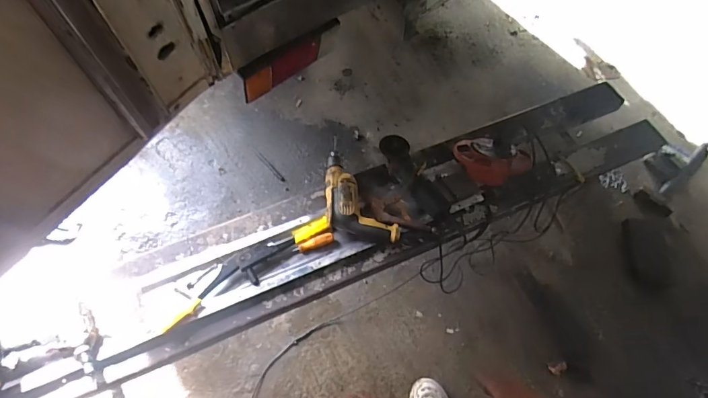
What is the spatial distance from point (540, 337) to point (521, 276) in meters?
0.21

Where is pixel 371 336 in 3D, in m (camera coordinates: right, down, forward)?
(0.061, 0.469, 1.423)

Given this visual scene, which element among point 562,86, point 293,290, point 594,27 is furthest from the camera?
point 594,27

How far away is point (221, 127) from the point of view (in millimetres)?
1797

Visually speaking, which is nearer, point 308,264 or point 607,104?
point 308,264

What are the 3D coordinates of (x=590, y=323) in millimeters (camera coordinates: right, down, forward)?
(805, 423, 1422)

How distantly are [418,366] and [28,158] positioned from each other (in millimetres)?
1232

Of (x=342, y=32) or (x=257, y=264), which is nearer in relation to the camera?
(x=257, y=264)

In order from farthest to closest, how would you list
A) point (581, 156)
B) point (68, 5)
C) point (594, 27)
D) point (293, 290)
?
point (594, 27) → point (581, 156) → point (293, 290) → point (68, 5)

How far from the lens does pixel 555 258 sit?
151.2 cm

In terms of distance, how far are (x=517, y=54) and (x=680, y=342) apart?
1346 mm

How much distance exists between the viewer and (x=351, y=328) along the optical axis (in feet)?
4.67

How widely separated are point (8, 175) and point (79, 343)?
51.1 centimetres

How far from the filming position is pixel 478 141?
3.688ft

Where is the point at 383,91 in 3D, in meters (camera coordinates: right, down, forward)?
(0.136, -0.486, 1.889)

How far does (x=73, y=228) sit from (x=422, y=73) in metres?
1.56

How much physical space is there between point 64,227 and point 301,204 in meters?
1.00

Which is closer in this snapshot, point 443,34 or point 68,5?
point 68,5

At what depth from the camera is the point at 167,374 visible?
133.2 centimetres

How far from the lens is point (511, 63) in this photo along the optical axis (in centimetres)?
194.5

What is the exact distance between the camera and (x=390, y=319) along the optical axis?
1452 millimetres

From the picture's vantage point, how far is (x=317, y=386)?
1.34 metres

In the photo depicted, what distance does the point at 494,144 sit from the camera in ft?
3.70
